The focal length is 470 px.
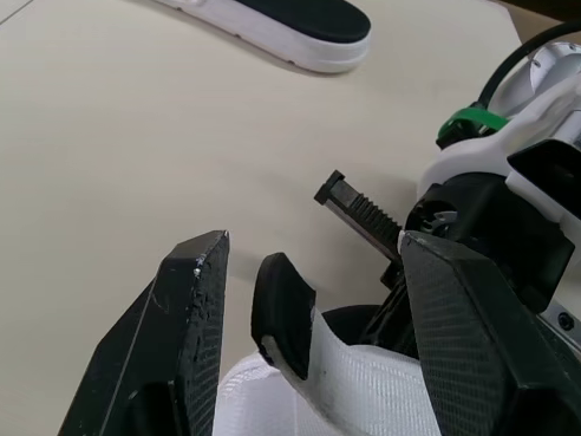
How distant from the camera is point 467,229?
152mm

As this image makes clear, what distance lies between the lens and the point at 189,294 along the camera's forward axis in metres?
0.071

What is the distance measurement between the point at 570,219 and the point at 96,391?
6.08 inches

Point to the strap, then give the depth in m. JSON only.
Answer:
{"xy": [365, 394], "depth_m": 0.107}

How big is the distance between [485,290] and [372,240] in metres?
0.108

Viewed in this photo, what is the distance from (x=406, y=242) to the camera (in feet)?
0.374

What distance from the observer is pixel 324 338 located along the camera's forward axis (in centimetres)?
10.4

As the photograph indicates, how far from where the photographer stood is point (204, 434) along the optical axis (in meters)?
0.073

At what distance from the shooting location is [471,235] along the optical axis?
5.95 inches

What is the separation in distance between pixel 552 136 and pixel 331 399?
0.087m

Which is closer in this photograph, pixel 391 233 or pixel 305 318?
pixel 305 318

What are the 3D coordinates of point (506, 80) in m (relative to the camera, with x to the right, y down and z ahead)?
(0.106, -0.068, 0.231)

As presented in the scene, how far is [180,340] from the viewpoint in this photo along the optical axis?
0.064 meters

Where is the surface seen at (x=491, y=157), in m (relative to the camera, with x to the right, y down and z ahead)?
(0.071, -0.021, 0.165)

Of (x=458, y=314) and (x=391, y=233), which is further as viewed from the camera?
(x=391, y=233)

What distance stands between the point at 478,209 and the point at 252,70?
0.661 ft

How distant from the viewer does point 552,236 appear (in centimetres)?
15.6

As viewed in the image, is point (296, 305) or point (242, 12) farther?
point (242, 12)
